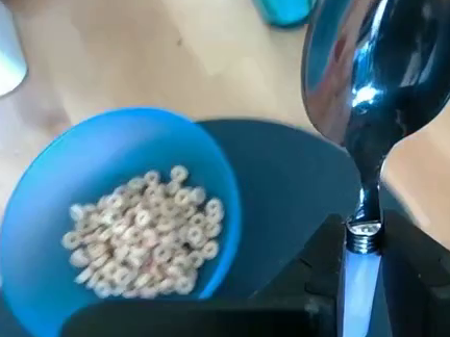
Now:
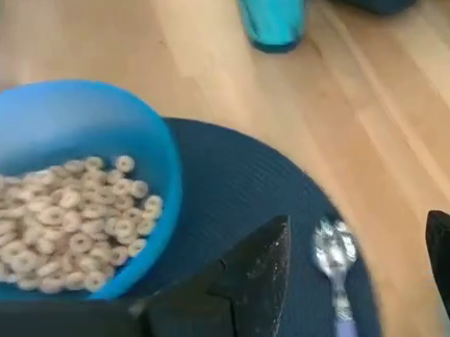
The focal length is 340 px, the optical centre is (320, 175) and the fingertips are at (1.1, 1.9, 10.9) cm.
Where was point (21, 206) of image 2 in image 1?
[105, 230]
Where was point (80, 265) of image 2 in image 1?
[168, 272]
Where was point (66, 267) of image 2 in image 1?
[157, 276]
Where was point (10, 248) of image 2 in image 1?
[109, 266]
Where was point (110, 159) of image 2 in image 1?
[165, 171]
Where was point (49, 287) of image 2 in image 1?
[148, 294]
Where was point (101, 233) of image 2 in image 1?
[177, 242]
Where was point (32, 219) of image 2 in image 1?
[118, 240]
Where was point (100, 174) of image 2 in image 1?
[160, 187]
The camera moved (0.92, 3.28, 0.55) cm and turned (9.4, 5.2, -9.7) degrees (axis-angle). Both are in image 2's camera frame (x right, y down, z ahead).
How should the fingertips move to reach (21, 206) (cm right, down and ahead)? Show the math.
Match in image 1: (105, 230)
Lens distortion: small
With the camera's turn undone = (105, 230) rotated by (-9.4, -5.2, 9.7) degrees = (39, 250)
Parallax in y = 250 − 206 = 44 px
Pixels from centre = 250 − 175 = 75 px
Depth = (focal length × move down − pixels from centre × move ahead) / parallax = (340 × 3.28 − 75 × 0.55) / 44 = (1115.2 − 41.25) / 44 = 1073.95 / 44 = 24.4 cm
Right of the camera ≈ -21.7 cm
Down from the camera ≈ 2.2 cm
From the fingertips = (right, down, depth) − fingertips = (-21.7, 2.2, 24.4) − (1.1, 1.9, 10.9) = (-22.8, 0.3, 13.5) cm
Would closing now pinch that exact spot? no
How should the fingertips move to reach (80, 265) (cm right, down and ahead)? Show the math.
Match in image 1: (168, 272)
Lens distortion: small
With the camera's turn undone = (168, 272) rotated by (-9.4, -5.2, 9.7) degrees = (98, 309)
Parallax in y = 309 − 265 = 44 px
Pixels from centre = 309 − 175 = 134 px
Depth = (focal length × move down − pixels from centre × move ahead) / parallax = (340 × 3.28 − 134 × 0.55) / 44 = (1115.2 − 73.7) / 44 = 1041.5 / 44 = 23.7 cm
Right of the camera ≈ -17.0 cm
Down from the camera ≈ 6.3 cm
From the fingertips = (right, down, depth) − fingertips = (-17.0, 6.3, 23.7) − (1.1, 1.9, 10.9) = (-18.1, 4.4, 12.8) cm
Would closing now pinch that exact spot? no
